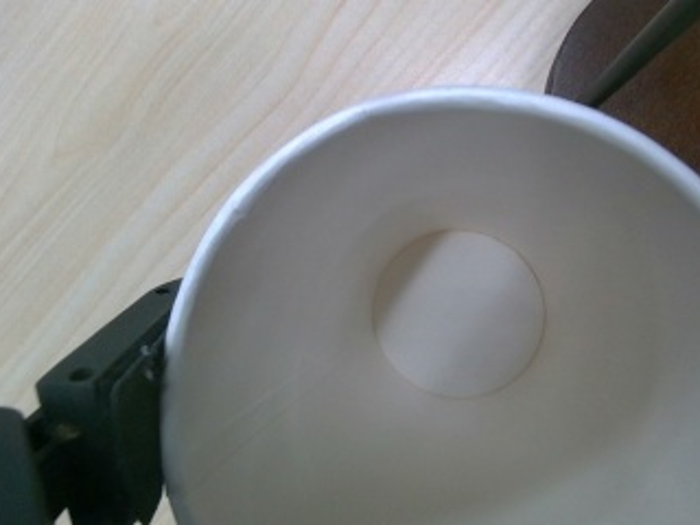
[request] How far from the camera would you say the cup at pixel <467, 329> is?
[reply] 0.136 m
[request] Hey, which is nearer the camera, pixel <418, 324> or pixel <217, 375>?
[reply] Pixel <217, 375>
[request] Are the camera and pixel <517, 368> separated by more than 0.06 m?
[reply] Yes
